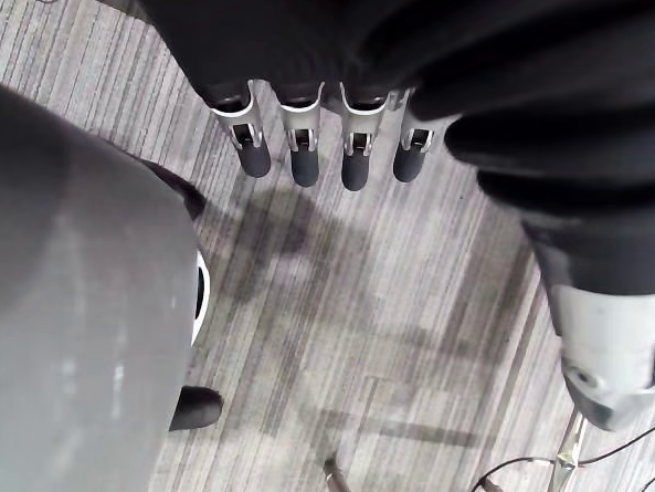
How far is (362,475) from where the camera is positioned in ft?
2.084

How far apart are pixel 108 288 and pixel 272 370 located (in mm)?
506

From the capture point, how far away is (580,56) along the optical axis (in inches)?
1.91

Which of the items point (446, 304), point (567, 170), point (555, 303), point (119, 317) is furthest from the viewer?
point (446, 304)

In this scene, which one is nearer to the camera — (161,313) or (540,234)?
(540,234)

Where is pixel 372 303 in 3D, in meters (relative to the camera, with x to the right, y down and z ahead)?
(0.085, 0.108, 0.620)

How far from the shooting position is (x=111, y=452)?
12.2cm

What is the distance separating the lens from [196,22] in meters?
0.071

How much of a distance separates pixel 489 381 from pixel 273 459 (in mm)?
465

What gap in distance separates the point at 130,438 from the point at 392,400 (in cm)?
59.6

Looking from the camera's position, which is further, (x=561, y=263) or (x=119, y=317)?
(x=119, y=317)

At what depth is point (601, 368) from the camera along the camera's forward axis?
9.3 cm

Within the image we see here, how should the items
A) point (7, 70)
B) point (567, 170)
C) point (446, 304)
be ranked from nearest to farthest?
point (567, 170)
point (7, 70)
point (446, 304)

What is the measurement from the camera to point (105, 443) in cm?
11.9

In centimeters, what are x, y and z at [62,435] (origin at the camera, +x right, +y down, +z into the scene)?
(-8.2, 5.9, 10.5)

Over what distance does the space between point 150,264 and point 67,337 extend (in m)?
0.038

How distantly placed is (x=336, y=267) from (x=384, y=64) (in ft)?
1.758

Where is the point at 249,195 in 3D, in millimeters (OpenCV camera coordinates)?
(-127, -82, 560)

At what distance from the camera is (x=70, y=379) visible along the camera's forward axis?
0.350 feet

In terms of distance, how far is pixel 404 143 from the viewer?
145mm

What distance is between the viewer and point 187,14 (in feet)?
0.228

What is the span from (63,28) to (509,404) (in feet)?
3.349

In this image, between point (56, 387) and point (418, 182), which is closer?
point (56, 387)
